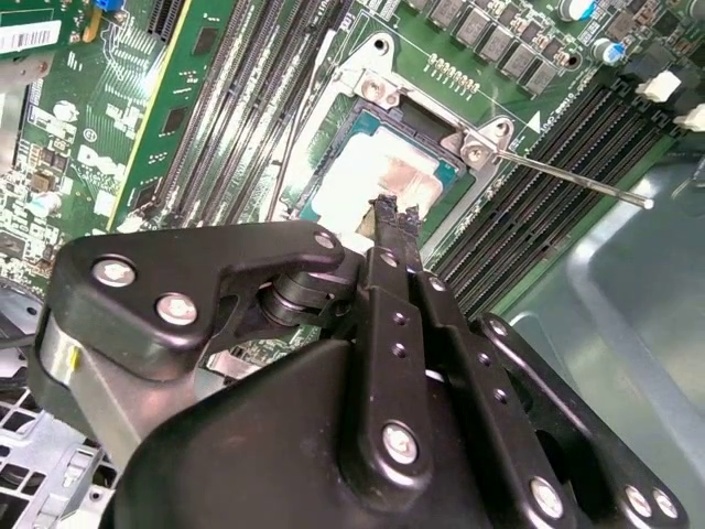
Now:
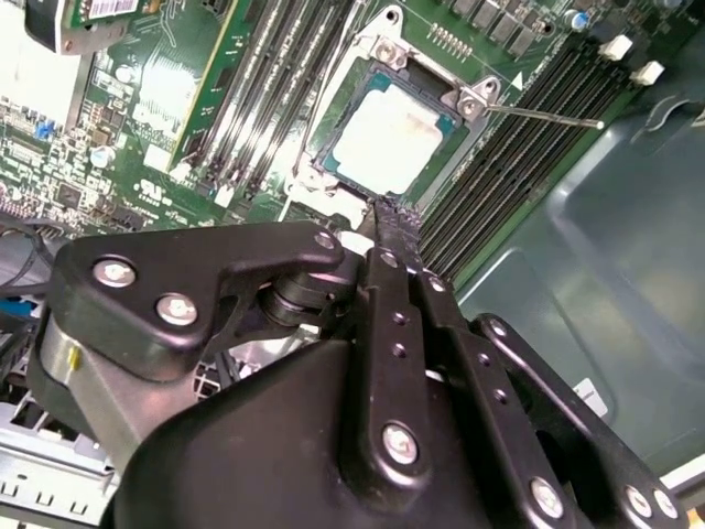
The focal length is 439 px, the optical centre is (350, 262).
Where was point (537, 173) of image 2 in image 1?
[556, 228]
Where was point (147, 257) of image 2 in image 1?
on the gripper
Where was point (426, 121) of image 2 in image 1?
[423, 170]
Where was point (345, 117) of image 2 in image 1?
[326, 162]
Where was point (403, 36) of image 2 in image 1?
[395, 70]
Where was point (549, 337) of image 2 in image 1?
hidden
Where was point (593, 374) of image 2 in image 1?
hidden
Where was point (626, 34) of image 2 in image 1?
[671, 69]
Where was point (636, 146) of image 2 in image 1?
[678, 201]
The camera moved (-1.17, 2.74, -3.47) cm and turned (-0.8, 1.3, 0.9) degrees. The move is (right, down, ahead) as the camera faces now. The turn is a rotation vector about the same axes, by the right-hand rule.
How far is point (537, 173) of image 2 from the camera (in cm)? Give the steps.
In image 1: (556, 228)
Lens distortion: small
Without the rotation = (556, 228) rotated by (0.8, -1.3, -0.9) degrees = (544, 219)
Parallax in y = 219 - 173 = 46 px
Pixels from centre = 219 - 262 = -43 px
Depth = (focal length × move down - pixels from centre × move ahead) / parallax = (439 × 2.74 - (-43) × (-3.47)) / 46 = (1202.86 - 149.21) / 46 = 1053.65 / 46 = 22.9 cm
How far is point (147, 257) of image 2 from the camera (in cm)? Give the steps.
In image 1: it moves with the camera, so can't triangulate
Depth ≈ 7.7 cm
